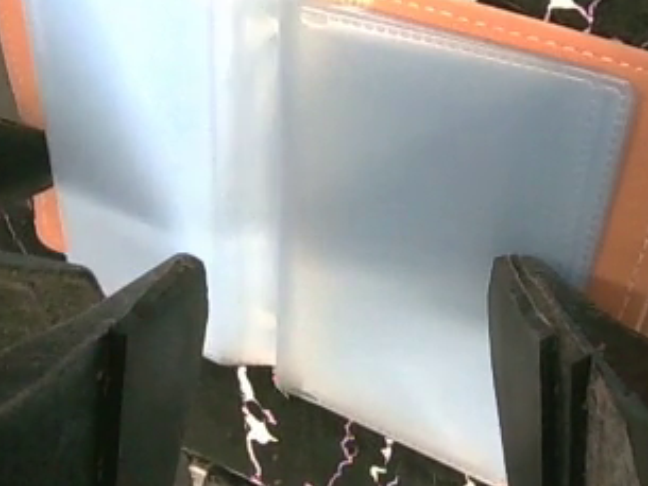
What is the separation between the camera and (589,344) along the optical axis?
0.10 metres

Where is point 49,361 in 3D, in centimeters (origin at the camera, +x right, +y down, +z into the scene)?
(-3.0, 1.3, 9.5)

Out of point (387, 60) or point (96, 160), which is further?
point (96, 160)

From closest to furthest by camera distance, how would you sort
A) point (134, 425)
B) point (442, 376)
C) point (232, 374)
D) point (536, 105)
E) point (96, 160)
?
point (134, 425) → point (536, 105) → point (442, 376) → point (96, 160) → point (232, 374)

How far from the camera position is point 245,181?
6.83 inches

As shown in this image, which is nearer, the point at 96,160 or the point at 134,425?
the point at 134,425

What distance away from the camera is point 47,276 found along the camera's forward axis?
0.532 feet

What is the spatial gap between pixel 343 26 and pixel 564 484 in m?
0.08

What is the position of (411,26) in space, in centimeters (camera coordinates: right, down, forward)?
(1.4, -3.6, 13.5)

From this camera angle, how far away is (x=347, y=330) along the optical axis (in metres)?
0.18

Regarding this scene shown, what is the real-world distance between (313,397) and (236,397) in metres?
0.04

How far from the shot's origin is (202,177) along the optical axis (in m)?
0.18

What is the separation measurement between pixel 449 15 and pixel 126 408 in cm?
7.8

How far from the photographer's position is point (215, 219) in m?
0.18

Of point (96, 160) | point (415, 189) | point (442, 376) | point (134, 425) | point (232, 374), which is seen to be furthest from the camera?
point (232, 374)

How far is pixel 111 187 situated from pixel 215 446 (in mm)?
91

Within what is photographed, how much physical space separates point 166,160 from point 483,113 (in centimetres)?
7.6

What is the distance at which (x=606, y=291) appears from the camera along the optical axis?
0.14 m

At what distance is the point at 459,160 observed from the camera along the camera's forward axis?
14.1 centimetres

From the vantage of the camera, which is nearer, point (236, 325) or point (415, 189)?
point (415, 189)

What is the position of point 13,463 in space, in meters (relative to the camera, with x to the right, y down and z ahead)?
(-0.025, 0.018, 0.072)

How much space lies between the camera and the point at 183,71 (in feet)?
0.54

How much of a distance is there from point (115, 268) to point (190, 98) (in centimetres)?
6.2
